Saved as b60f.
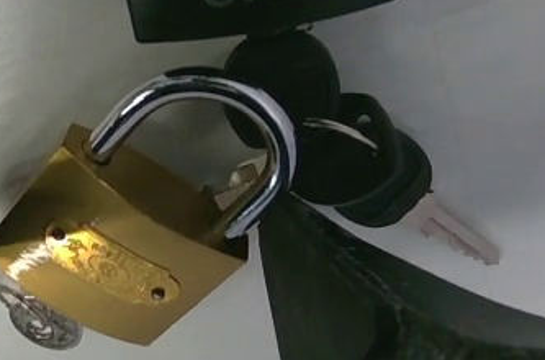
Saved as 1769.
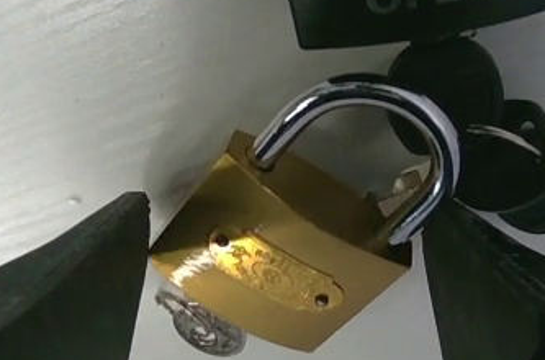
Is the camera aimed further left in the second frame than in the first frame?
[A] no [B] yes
B
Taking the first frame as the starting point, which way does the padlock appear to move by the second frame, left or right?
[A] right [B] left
A
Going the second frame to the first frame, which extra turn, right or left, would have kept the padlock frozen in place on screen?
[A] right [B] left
B
